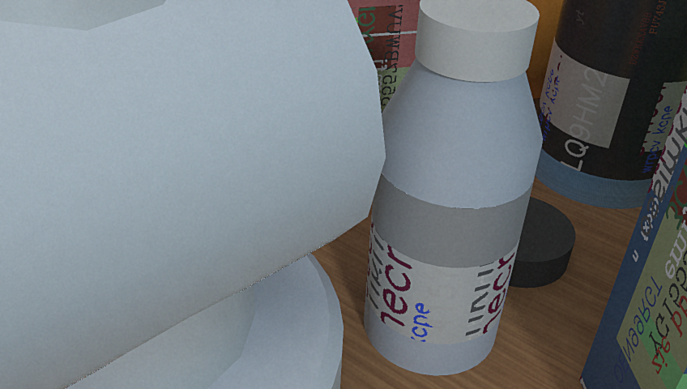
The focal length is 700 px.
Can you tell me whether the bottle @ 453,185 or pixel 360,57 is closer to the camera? pixel 360,57
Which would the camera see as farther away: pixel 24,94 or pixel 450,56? pixel 450,56
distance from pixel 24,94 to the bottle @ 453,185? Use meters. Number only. 0.107
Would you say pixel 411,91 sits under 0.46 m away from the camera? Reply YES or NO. YES
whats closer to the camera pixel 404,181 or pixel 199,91 pixel 199,91
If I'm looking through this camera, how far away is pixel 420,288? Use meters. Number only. 0.205
